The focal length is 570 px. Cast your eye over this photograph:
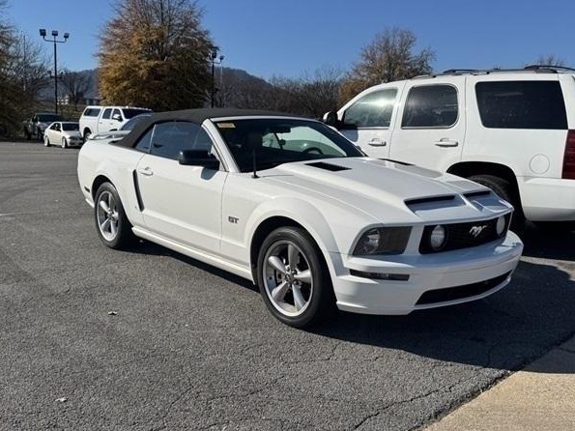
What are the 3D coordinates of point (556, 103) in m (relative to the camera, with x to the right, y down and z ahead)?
(2.80, -1.16, 5.93)

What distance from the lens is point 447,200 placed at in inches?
158

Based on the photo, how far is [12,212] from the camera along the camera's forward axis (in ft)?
27.0

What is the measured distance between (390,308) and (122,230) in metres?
3.31

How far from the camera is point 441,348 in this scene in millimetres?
3813

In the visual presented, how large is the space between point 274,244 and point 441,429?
1723 millimetres

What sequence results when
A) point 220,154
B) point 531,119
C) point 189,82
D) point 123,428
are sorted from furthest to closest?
point 189,82 → point 531,119 → point 220,154 → point 123,428

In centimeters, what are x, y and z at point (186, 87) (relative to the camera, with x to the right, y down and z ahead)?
(-776, -978, 4327)

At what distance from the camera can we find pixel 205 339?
12.7ft

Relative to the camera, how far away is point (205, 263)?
5.18 m

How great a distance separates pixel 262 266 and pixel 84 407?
1.63 m

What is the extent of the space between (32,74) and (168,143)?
44.3 metres

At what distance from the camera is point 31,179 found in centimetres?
1242

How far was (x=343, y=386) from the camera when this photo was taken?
3270mm

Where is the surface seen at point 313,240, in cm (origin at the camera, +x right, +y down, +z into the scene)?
(18, 17, 381)

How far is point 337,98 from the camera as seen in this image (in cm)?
5003

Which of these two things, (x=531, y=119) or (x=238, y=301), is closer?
(x=238, y=301)

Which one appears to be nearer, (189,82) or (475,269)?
(475,269)

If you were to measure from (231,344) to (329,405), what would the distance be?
96 cm

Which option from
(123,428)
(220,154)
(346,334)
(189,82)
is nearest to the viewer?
(123,428)

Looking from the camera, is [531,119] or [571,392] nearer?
[571,392]

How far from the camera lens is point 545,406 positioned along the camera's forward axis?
3.12m

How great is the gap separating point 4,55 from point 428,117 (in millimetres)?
36597
